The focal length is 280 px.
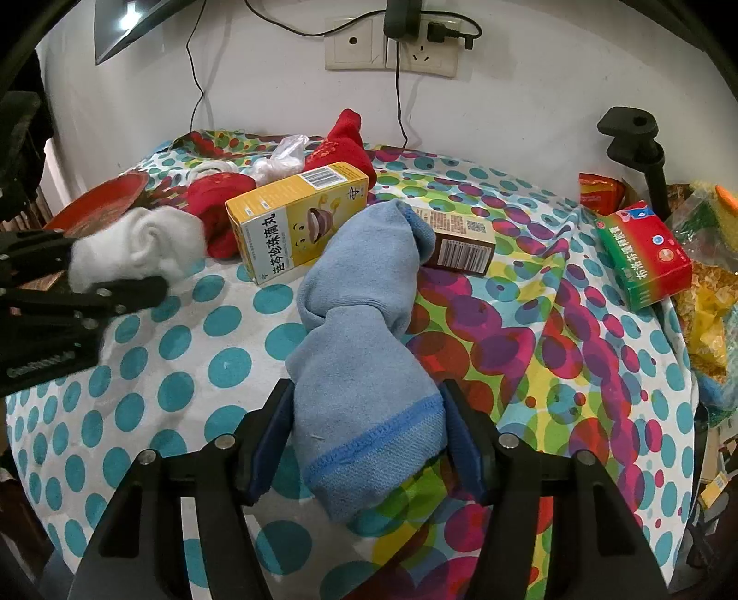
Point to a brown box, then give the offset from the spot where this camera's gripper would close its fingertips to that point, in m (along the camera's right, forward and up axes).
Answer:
[461,240], offset (0.055, 0.031, 0.080)

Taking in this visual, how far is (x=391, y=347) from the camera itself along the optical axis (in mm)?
100

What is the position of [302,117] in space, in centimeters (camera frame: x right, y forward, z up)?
(-9.9, 34.0, 29.0)

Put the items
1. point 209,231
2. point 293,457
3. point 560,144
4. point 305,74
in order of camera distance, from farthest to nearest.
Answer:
point 305,74 → point 560,144 → point 209,231 → point 293,457

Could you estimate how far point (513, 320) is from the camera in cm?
15.0

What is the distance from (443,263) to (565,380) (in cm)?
10.5

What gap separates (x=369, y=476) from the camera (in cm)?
7.5

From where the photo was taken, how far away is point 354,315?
0.343 ft

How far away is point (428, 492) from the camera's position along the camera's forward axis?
0.286ft

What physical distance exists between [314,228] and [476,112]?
0.901 ft

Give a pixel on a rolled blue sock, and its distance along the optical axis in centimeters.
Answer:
(365, 296), 11.0 centimeters

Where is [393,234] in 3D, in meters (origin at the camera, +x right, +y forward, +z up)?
(0.011, 0.128, 0.036)

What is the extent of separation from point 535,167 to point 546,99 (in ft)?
0.321

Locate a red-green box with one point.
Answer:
[646,254]

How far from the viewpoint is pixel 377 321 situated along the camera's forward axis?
0.104 m

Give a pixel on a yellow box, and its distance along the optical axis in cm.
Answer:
(300, 217), 15.2 cm

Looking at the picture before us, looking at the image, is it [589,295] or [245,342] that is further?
[589,295]

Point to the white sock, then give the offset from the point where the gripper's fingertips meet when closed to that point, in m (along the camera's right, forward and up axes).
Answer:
[139, 249], offset (-0.119, -0.021, 0.069)

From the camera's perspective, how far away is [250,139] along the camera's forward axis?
365 millimetres

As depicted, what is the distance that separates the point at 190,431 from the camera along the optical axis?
0.107 metres

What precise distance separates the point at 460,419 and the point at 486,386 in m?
0.041

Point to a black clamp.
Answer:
(632, 139)

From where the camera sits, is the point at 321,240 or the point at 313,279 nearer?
the point at 313,279
